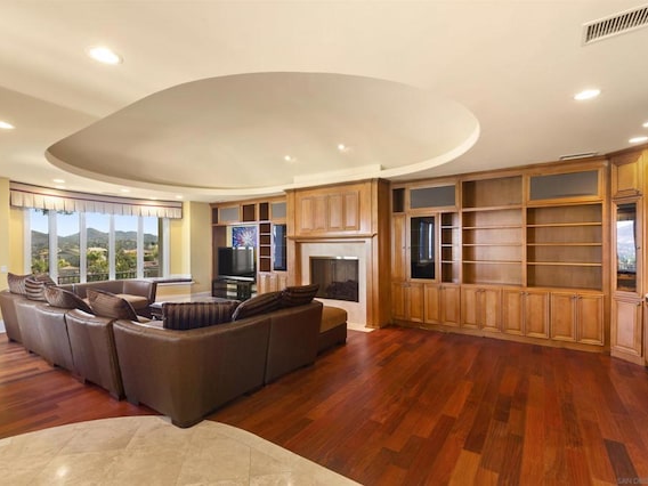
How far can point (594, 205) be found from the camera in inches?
187

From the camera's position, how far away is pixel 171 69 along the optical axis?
206 cm

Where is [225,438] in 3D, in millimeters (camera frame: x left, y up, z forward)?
(741, -1458, 2368)

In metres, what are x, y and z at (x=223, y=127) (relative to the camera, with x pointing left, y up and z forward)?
(1.48, 1.68, 4.61)

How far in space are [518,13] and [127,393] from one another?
3.95 meters

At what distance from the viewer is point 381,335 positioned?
16.9 feet

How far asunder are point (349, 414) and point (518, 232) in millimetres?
4099

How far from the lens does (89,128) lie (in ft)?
14.0

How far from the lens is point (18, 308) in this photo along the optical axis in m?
3.99

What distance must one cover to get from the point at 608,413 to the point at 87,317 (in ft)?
15.6

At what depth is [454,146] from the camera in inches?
179

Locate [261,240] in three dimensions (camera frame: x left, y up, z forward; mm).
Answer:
(1555, 73, 7891)

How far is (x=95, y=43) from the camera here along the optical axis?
1784mm

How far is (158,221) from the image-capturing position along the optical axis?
8.14 m

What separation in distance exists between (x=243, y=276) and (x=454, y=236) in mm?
5082

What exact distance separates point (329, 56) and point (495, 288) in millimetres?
4433

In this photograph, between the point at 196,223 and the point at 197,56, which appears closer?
the point at 197,56

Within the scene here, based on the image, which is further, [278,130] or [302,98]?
[278,130]

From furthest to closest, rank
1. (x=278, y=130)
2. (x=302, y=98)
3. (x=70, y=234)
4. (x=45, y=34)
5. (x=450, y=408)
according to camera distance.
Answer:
1. (x=70, y=234)
2. (x=278, y=130)
3. (x=302, y=98)
4. (x=450, y=408)
5. (x=45, y=34)

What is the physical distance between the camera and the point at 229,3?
1.51 metres

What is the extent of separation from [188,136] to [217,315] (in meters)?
3.26

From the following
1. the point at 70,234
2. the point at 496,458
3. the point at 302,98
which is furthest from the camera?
the point at 70,234

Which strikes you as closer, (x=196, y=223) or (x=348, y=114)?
(x=348, y=114)
